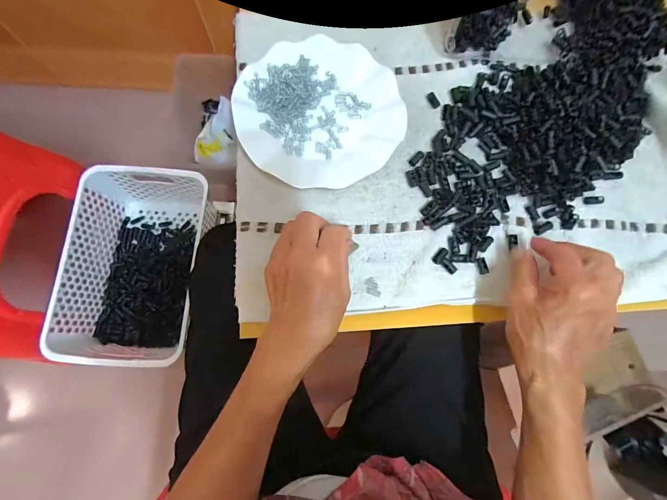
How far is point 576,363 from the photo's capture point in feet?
0.910

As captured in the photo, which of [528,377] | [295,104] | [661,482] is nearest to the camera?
[528,377]

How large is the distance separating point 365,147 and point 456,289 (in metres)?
0.183

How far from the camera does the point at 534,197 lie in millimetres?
376

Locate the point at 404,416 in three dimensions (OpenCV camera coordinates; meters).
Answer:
(0.080, 0.188, 0.381)

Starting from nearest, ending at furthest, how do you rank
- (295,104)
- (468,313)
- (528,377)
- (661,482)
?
(528,377), (468,313), (295,104), (661,482)

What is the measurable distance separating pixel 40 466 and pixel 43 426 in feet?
0.500

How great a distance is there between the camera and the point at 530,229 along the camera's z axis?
1.223 feet

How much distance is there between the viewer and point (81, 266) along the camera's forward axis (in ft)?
1.823

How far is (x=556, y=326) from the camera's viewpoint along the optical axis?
10.86 inches

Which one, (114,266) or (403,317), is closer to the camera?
(403,317)

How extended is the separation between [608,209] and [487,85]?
19.9cm

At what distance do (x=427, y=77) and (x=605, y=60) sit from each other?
0.667 feet

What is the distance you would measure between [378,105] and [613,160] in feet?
0.901

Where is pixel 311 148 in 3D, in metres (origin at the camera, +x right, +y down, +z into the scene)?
(-0.025, -0.115, 0.381)

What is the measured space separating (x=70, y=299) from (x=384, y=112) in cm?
55.2

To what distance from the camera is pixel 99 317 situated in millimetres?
589

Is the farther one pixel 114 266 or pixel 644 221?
pixel 114 266

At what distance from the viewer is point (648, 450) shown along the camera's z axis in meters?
0.544

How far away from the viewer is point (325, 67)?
0.398 meters

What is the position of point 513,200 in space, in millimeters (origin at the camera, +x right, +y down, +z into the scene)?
(201, -55, 378)

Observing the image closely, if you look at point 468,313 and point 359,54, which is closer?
point 468,313

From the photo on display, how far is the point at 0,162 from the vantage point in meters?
0.460
